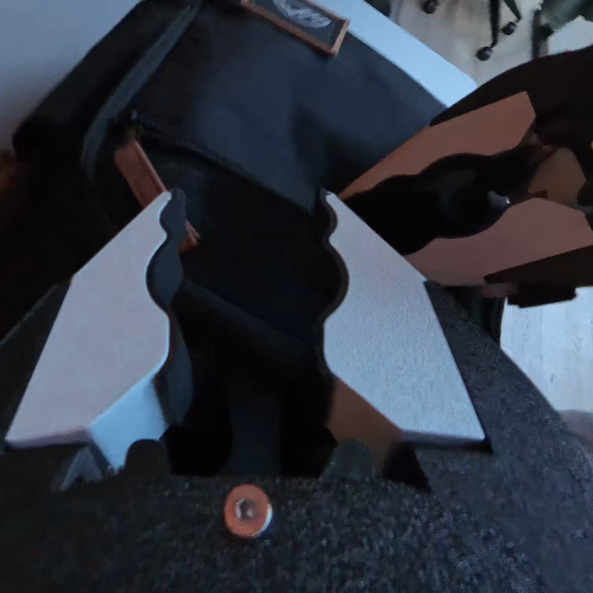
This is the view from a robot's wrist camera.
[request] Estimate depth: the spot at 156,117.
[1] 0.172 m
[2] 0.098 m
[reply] [1] 0.172 m
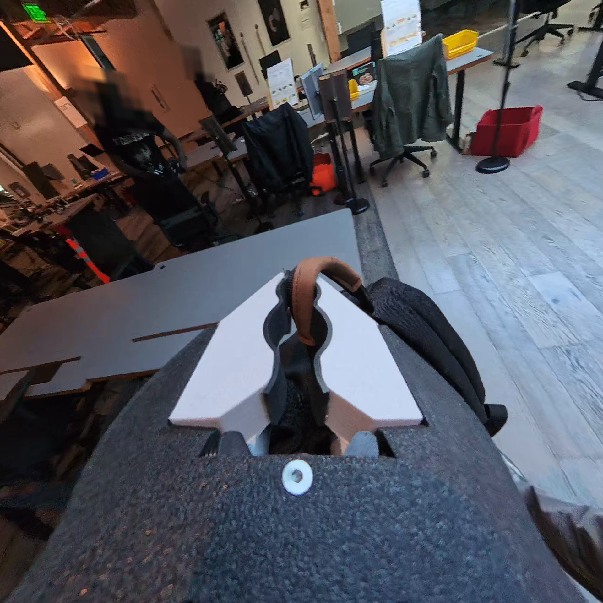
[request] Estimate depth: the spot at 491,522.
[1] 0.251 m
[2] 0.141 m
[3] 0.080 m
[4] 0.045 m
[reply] [4] 0.045 m
